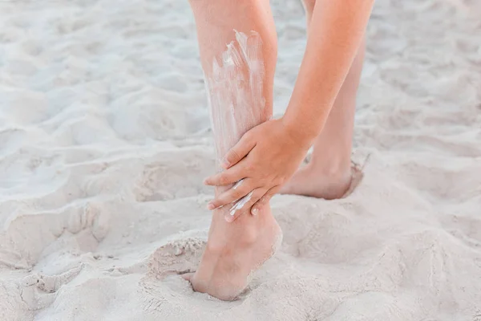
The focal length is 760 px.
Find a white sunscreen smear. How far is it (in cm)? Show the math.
Pixel: (236, 91)
Edge pixels: (218, 166), (248, 33)
Size in the image = sqrt((248 - 218)**2 + (166 - 33)**2) = 136 px
Actual size ~ 19.0 cm
Depth = focal length * actual size / size in the image = 760 * 19.0 / 136 = 106.2 cm
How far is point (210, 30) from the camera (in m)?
1.045
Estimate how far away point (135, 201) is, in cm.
133.3
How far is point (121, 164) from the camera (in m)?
1.425
